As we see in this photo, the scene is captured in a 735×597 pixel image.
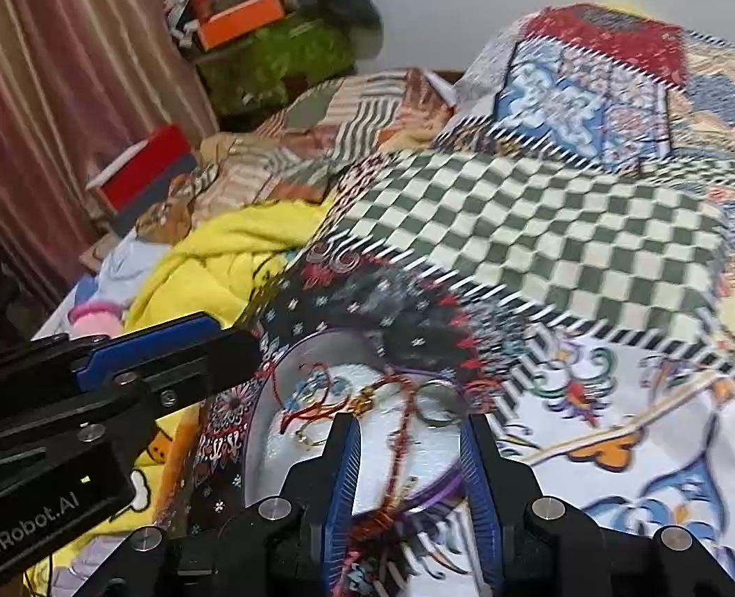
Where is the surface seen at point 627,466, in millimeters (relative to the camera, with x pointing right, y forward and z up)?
(115, 154, -74)

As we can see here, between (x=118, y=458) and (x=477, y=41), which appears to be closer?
(x=118, y=458)

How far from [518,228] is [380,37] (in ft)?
5.12

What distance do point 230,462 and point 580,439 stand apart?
17.4cm

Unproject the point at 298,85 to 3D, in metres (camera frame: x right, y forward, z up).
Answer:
(-0.204, 1.108, 0.608)

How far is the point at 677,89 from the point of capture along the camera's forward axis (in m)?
0.41

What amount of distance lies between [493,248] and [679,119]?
1.271 ft

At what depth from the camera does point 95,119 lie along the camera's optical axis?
4.254 ft

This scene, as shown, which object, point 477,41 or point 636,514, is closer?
point 636,514

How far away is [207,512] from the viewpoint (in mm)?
186

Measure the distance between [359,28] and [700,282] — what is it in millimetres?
1656

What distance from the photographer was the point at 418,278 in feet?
0.83

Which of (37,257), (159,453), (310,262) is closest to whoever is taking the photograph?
(310,262)

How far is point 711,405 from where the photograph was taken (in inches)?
5.57

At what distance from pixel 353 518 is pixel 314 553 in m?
0.08

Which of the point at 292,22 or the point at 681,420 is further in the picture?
the point at 292,22

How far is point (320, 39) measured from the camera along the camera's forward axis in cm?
136.3

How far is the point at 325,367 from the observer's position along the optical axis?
0.685 ft

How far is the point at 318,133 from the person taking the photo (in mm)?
907

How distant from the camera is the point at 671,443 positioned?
5.97 inches

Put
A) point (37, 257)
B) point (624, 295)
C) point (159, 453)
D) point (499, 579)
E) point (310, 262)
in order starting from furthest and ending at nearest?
point (37, 257) → point (159, 453) → point (310, 262) → point (624, 295) → point (499, 579)

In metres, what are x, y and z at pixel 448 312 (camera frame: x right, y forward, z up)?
(0.045, 0.236, -0.008)

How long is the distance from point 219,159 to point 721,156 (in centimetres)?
87.4
